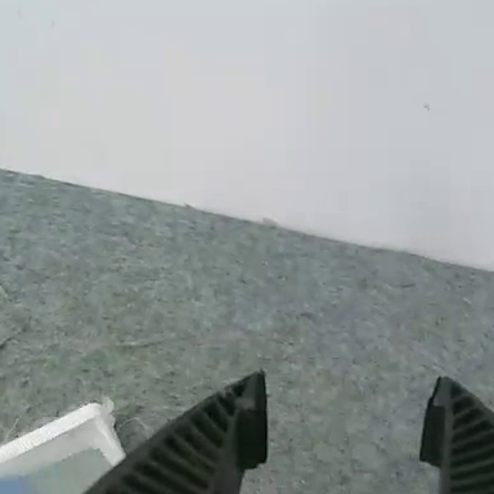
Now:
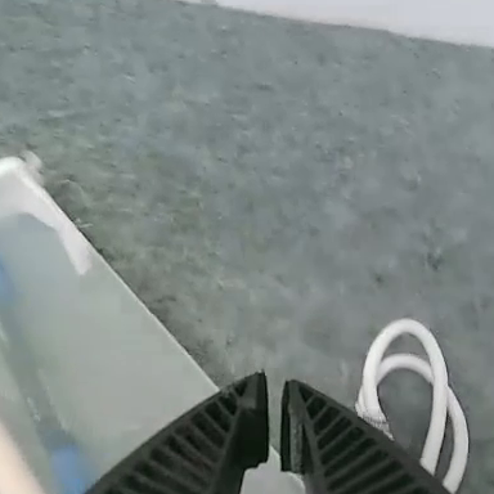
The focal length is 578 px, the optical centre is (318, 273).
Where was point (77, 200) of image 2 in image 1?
[140, 433]
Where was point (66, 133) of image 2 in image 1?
[138, 361]
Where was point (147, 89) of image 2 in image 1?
[211, 316]
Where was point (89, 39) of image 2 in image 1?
[166, 261]
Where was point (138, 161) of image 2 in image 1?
[196, 393]
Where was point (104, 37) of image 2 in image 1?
[179, 260]
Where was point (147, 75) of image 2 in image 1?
[212, 301]
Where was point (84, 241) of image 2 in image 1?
hidden
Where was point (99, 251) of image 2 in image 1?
hidden
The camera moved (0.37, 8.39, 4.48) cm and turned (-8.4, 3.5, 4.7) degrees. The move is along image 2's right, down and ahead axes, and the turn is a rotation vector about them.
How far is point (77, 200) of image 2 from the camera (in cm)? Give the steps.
Match in image 1: (140, 433)
Lens distortion: small
Without the rotation = (140, 433) rotated by (8.4, -3.5, -4.7) degrees = (117, 362)
Disparity in y = 362 - 200 = 162 px
Pixels from centre = 362 - 273 = 89 px
Depth = (focal length × move down - pixels from centre × move ahead) / disparity = (578 × 8.39 - 89 × 4.48) / 162 = (4849.42 - 398.72) / 162 = 4450.7 / 162 = 27.5 cm
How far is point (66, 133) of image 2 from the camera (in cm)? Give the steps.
Match in image 1: (138, 361)
Lens distortion: small
Without the rotation = (138, 361) rotated by (8.4, -3.5, -4.7) degrees = (106, 293)
Disparity in y = 293 - 133 = 160 px
Pixels from centre = 293 - 273 = 20 px
Depth = (focal length × move down - pixels from centre × move ahead) / disparity = (578 × 8.39 - 20 × 4.48) / 160 = (4849.42 - 89.6) / 160 = 4759.82 / 160 = 29.7 cm
